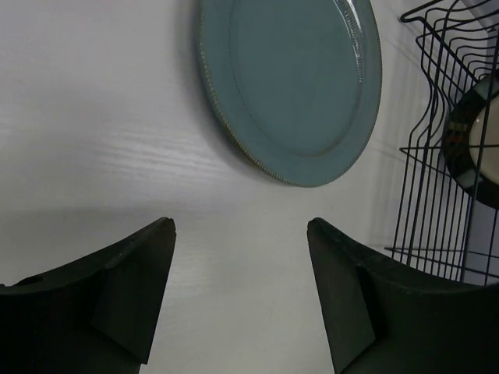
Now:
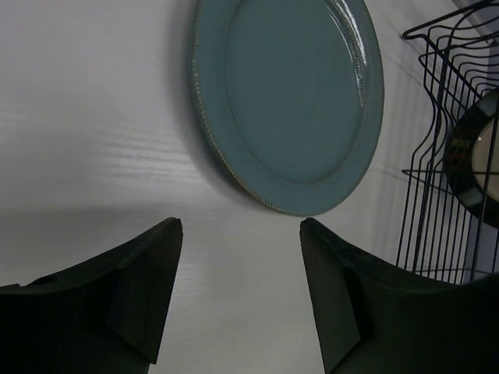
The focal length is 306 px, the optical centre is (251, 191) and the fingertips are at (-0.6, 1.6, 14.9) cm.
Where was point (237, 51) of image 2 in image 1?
[241, 31]
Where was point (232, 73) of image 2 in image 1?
[236, 53]
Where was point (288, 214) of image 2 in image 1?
[293, 185]
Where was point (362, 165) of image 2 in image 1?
[362, 140]
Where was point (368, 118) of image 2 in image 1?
[367, 94]
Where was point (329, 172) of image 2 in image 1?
[330, 146]
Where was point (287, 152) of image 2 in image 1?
[290, 126]
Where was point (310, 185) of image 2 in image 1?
[313, 157]
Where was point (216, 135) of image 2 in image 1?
[224, 110]
